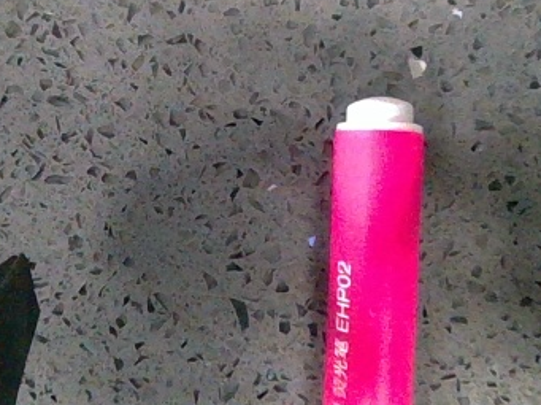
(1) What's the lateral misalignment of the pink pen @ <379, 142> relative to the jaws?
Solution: 1.5cm right
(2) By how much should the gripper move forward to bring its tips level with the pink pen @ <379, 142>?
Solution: 1.1cm
